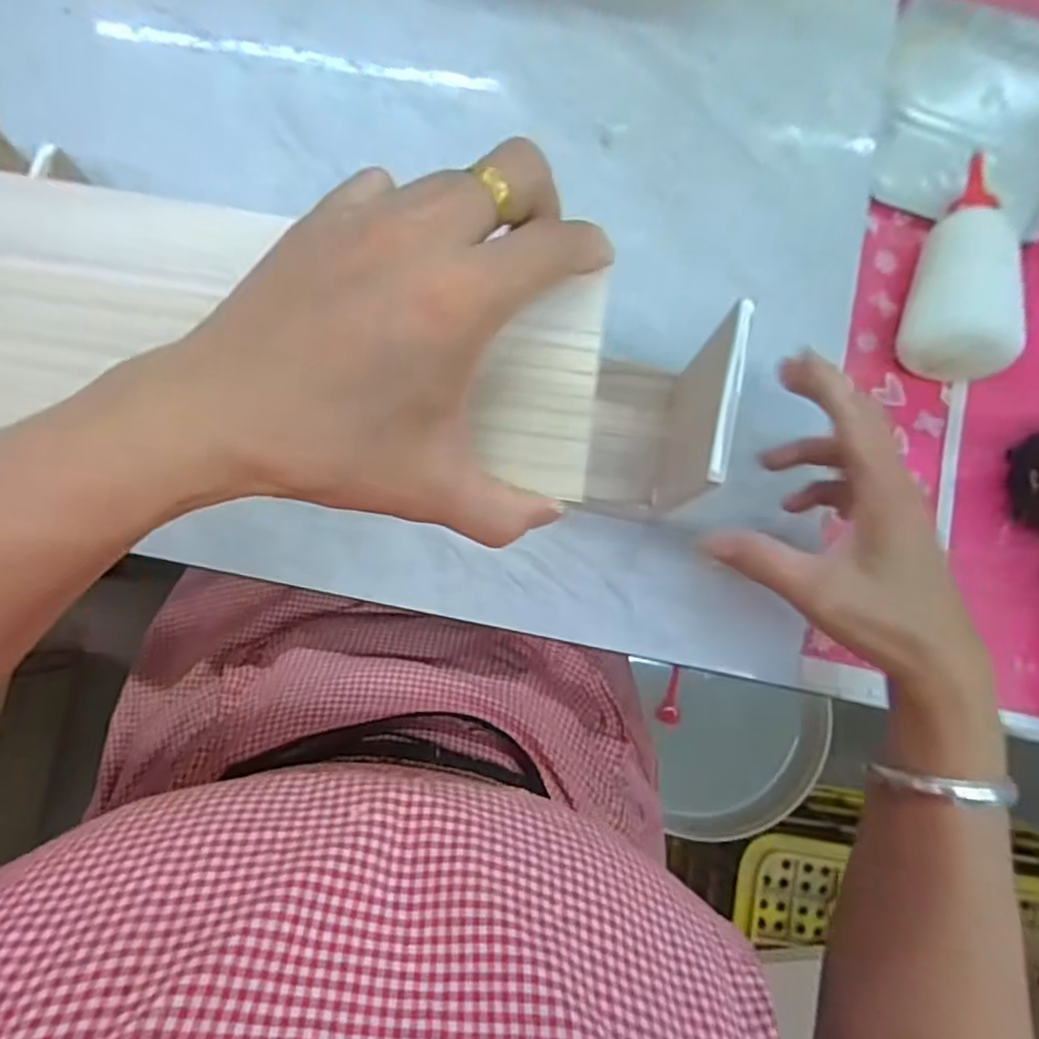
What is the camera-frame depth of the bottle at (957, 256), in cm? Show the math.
Opposite edges: (983, 154), (921, 378)
True size across the line of sight ≈ 14.7 cm
Size in pixels = √((983 - 921)² + (378 - 154)²) = 232 px
Focal length ≈ 680 px
Depth = focal length · true size / size in pixels = 680 · 14.7 / 232 = 43.1 cm
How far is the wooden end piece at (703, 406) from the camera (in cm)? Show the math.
Opposite edges: (735, 304), (695, 499)
True size across the line of sight ≈ 10.6 cm
Size in pixels = √((735 - 695)² + (499 - 304)²) = 199 px
Depth = focal length · true size / size in pixels = 680 · 10.6 / 199 = 36.2 cm
